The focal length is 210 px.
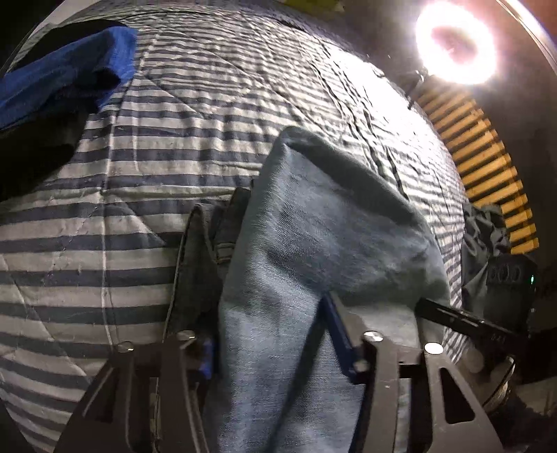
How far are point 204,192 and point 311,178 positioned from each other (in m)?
0.074

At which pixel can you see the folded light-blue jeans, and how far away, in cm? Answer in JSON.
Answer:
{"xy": [313, 244], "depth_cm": 11.5}

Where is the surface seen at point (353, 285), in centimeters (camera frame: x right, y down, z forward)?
(4.8, 3.2, 12.8)

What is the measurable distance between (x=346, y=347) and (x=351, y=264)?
64 millimetres

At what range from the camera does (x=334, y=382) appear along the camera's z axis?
0.335 feet

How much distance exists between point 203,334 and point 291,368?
0.051 meters

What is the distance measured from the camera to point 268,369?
87 millimetres

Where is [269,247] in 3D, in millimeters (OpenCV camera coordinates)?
(-4, 5, 101)

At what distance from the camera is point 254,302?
9.1cm

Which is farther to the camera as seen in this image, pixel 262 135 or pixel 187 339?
pixel 262 135

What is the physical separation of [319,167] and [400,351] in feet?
0.375

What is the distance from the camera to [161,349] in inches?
2.51

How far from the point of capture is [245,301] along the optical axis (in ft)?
0.294

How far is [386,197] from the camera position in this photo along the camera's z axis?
145 millimetres

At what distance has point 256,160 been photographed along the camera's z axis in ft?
0.570

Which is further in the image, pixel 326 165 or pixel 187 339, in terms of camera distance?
pixel 326 165

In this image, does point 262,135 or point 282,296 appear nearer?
point 282,296

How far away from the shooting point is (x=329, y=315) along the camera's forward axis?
0.317 ft
